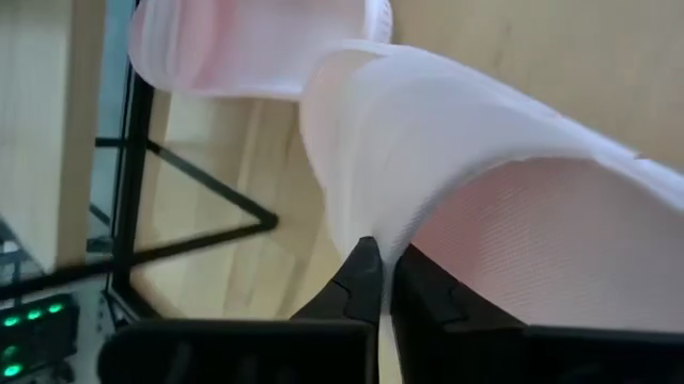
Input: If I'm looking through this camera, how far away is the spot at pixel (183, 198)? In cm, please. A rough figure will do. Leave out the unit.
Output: 31
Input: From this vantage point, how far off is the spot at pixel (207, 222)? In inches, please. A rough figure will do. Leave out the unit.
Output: 12
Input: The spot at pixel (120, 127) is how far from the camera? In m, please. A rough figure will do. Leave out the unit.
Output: 0.34
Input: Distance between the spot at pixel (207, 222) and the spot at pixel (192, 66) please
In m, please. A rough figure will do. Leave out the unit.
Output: 0.12
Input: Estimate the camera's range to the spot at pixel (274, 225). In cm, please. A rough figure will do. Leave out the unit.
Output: 26
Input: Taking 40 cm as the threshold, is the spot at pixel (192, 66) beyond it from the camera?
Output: nope
